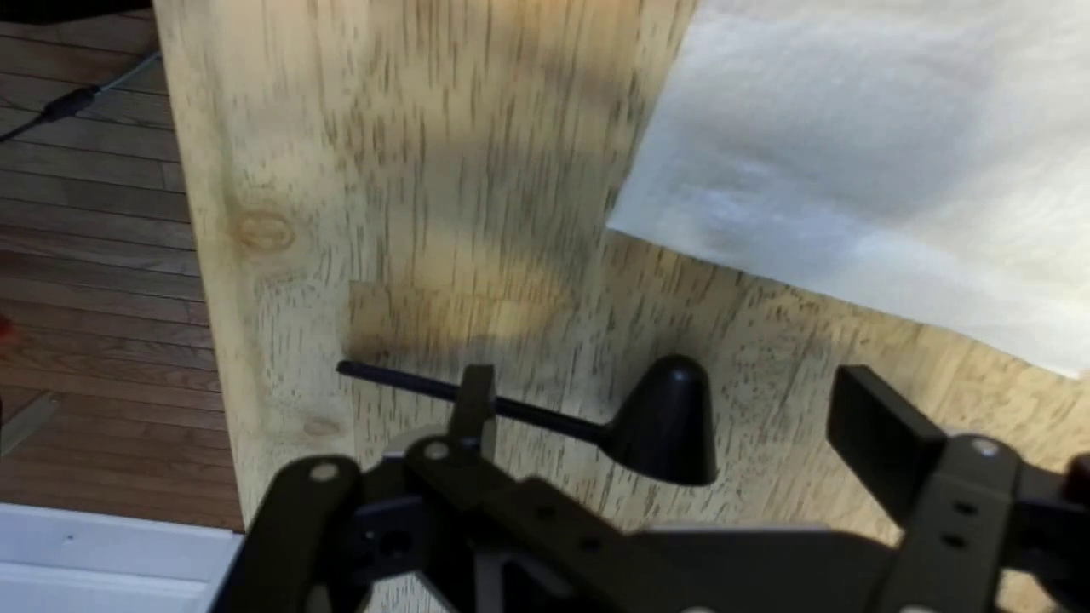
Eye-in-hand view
Q1. open gripper how much for the black cone @ (656, 437) (centimetres)?
A1. 3.1 cm

